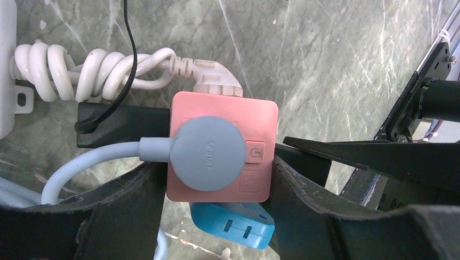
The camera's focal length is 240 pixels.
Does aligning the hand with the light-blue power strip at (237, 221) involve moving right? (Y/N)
Y
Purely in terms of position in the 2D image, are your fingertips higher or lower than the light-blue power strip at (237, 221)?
higher
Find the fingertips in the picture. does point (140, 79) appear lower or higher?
higher
